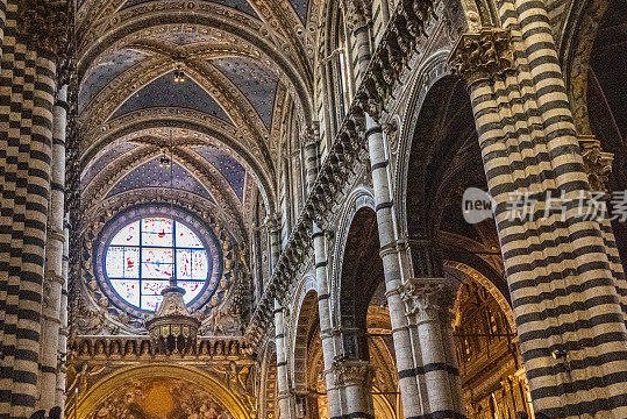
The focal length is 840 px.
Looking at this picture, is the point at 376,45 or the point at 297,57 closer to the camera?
the point at 376,45

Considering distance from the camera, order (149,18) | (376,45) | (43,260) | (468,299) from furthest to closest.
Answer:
1. (468,299)
2. (149,18)
3. (376,45)
4. (43,260)

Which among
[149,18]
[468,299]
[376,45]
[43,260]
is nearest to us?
[43,260]

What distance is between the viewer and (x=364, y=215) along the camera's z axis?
19.1 metres

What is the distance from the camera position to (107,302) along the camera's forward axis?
100 feet

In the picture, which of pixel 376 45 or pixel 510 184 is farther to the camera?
pixel 376 45

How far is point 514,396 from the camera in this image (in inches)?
964

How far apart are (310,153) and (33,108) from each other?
448 inches

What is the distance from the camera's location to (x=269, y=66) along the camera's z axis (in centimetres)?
2454

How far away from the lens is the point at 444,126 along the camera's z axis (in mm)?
16569

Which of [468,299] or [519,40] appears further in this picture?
[468,299]

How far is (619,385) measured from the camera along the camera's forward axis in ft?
34.3

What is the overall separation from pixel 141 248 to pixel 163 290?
123 inches

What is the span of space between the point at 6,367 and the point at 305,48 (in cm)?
1497

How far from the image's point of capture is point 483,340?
1055 inches

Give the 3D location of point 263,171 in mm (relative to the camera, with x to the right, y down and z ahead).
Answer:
(-1659, -1251, 27789)

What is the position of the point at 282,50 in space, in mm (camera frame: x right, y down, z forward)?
(-886, -4461, 23612)

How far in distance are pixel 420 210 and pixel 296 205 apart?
842cm

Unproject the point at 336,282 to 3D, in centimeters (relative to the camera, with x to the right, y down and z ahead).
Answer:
(54, 172, 2002)

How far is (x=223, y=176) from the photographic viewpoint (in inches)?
1262

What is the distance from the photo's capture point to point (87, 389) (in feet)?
93.1

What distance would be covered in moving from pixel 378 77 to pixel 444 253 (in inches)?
323

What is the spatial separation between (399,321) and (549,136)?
525cm
